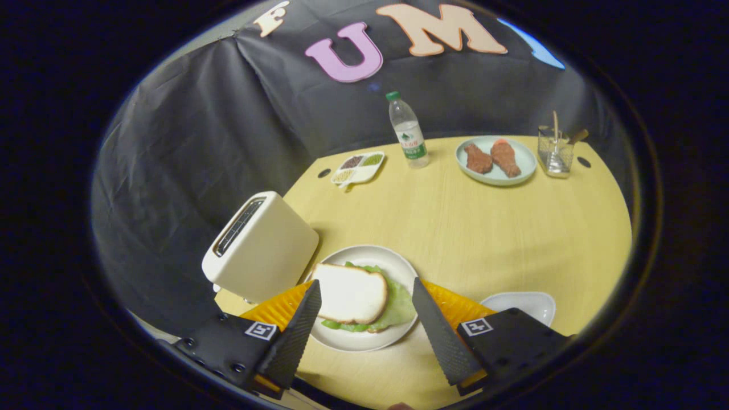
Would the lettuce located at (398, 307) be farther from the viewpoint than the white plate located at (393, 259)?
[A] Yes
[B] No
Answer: [B]
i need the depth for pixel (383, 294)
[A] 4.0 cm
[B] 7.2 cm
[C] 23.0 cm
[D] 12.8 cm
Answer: [C]
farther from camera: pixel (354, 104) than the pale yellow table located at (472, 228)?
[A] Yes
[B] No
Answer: [A]
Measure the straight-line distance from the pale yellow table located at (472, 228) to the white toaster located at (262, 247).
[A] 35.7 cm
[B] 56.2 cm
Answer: [A]
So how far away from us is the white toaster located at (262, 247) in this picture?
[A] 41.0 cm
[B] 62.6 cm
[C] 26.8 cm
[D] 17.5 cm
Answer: [C]
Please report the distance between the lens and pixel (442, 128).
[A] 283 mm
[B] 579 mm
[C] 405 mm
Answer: [B]
